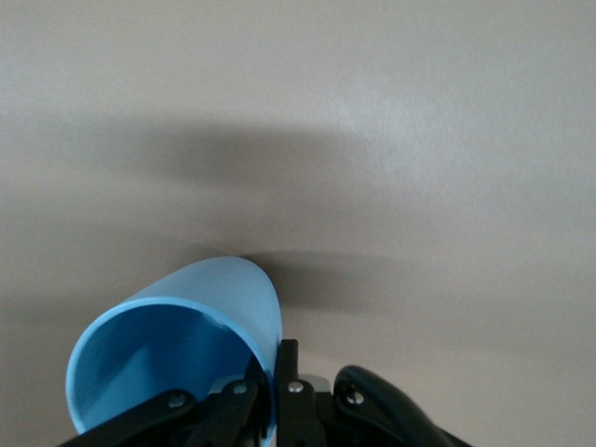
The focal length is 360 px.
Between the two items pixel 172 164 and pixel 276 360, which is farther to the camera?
pixel 172 164

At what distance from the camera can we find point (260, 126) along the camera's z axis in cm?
22.0

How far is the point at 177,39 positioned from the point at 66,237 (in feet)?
0.49

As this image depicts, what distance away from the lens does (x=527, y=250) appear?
0.23 meters

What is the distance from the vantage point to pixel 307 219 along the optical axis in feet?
0.76

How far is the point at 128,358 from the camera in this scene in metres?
0.17

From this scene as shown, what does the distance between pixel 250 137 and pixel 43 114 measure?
0.13 m

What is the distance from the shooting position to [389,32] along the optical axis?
8.13 inches

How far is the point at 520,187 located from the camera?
0.727 ft

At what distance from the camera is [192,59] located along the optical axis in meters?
0.21

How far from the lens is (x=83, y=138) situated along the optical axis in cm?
22.7

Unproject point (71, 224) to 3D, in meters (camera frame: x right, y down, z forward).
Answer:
(-0.153, 0.000, 0.239)

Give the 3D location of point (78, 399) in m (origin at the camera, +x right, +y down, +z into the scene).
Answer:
(-0.086, 0.067, 0.138)

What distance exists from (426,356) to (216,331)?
0.14 meters

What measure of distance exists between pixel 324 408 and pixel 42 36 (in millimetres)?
257

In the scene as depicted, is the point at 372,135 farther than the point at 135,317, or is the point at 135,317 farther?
the point at 372,135

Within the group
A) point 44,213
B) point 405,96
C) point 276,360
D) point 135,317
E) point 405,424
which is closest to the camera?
point 405,424
